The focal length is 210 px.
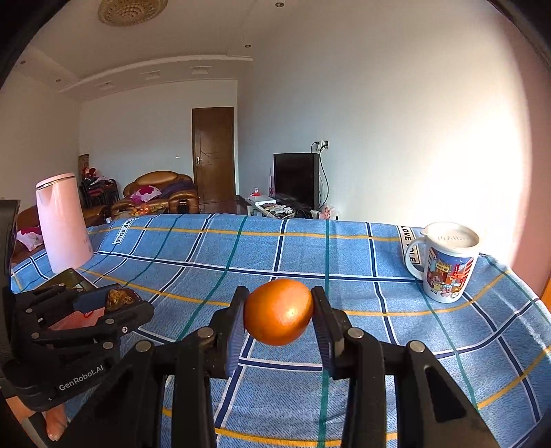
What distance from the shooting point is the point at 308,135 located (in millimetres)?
1797

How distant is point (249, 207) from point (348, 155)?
1435 millimetres

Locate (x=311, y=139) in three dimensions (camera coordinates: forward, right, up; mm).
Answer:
(1760, 300, 885)

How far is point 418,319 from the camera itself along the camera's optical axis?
0.211 meters

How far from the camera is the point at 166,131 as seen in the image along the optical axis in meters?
3.419

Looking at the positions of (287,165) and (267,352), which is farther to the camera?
(287,165)

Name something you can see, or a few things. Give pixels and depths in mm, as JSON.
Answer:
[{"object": "printed white mug", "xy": [446, 262], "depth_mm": 210}, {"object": "mangosteen", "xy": [119, 298], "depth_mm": 135}]

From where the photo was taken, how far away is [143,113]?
3.041m

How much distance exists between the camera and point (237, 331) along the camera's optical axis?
0.082 meters

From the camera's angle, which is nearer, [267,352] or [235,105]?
[267,352]

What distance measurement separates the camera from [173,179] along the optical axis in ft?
11.239

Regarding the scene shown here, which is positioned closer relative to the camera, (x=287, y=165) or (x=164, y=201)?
(x=287, y=165)

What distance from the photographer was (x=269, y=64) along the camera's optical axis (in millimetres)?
2217

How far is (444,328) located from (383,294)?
10.5cm

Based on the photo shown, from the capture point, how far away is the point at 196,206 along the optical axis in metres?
3.188

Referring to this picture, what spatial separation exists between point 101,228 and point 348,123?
5.043 ft

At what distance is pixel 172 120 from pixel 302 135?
3109 mm

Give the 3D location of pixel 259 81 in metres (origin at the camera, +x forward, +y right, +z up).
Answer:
(2.595, -0.279, 2.397)
